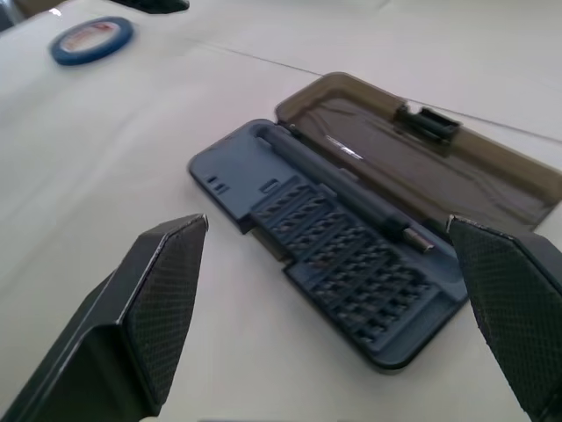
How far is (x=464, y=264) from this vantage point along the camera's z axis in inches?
3.66

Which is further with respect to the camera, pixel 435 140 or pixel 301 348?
pixel 435 140

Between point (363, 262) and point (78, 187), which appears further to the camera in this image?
point (78, 187)

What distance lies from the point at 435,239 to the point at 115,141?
0.995 feet

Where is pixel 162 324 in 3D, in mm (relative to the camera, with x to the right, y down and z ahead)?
(-23, 23, 69)

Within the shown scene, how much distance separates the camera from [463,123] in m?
0.283

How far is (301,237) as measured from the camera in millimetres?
214

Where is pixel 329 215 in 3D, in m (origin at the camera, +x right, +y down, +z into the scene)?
(0.034, 0.004, 0.220)

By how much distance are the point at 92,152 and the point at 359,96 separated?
0.260 meters

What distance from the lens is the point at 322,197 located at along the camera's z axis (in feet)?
0.749

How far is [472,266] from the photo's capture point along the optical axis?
89 millimetres

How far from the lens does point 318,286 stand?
0.634ft

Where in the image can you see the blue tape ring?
[92,40]

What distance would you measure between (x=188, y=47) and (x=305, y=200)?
339 mm

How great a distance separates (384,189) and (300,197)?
0.190 ft

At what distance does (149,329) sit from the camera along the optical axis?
6.4cm

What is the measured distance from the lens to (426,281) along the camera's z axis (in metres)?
0.184

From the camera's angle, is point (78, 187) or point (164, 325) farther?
point (78, 187)
